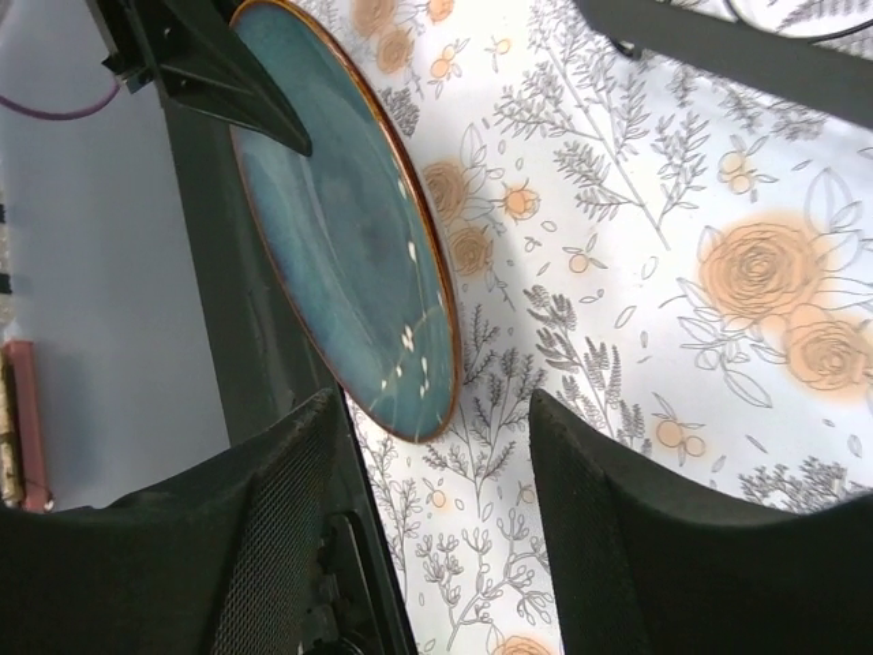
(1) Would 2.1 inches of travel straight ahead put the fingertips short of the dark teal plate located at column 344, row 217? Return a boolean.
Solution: true
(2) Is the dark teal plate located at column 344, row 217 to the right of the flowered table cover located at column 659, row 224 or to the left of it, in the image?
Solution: left
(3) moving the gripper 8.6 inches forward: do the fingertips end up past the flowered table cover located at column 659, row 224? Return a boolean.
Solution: true
